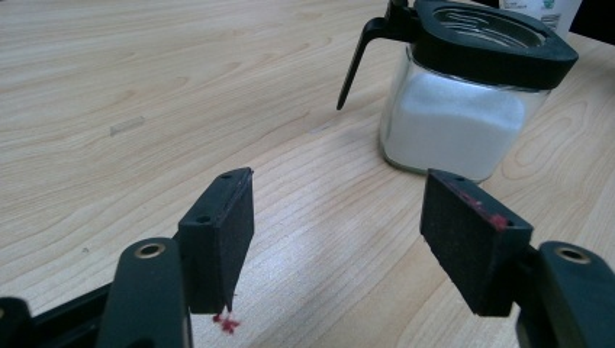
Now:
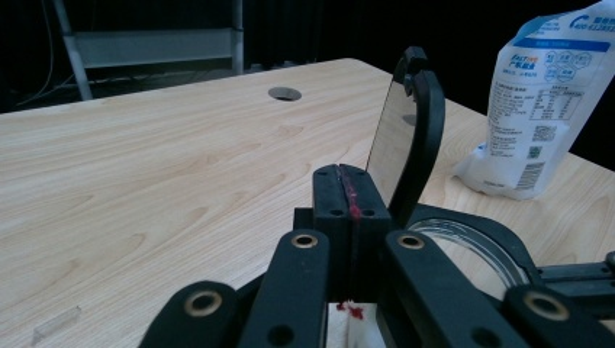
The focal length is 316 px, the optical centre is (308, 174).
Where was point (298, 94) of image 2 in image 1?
out of view
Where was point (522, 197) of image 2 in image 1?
hidden
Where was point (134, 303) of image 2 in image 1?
[189, 116]
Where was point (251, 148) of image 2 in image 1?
[273, 26]
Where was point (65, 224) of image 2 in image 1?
[115, 69]
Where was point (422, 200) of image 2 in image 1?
hidden
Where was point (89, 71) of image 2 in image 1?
hidden
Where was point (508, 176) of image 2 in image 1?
hidden
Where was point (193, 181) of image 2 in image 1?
[224, 46]
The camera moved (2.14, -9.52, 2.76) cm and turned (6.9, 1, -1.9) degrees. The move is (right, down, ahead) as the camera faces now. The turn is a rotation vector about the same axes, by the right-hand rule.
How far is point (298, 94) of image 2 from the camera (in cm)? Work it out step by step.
Match in image 1: out of view, so can't triangulate
Estimated depth: about 46.6 cm
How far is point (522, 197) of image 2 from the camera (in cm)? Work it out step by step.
Match in image 1: hidden, so can't triangulate
Estimated depth: about 32.9 cm
